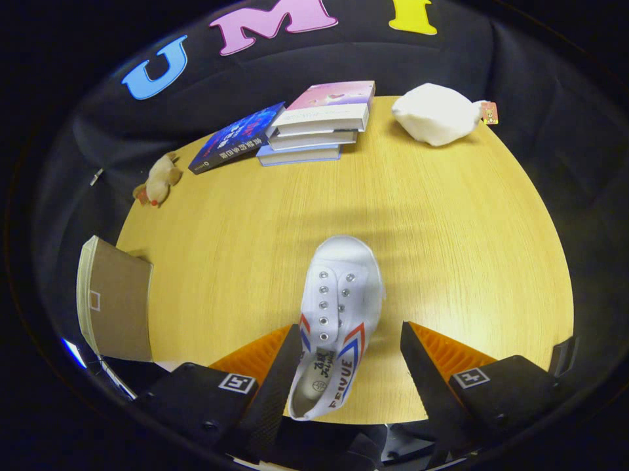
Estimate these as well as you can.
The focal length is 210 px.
(1) Tell me whether pixel column 434, row 344 is closer to the camera than the round wooden table at column 450, row 216.
[a] No [b] Yes
Solution: b
(2) hey which is further back, pixel column 505, row 372 or pixel column 462, row 112
[a] pixel column 462, row 112 [b] pixel column 505, row 372
Solution: a
(3) From this vantage point, how far off is pixel column 449, row 252?
[a] 0.110 meters [b] 0.225 meters
Solution: b
(4) the camera and pixel column 224, row 348 more than 0.18 meters apart?
[a] No [b] Yes
Solution: b
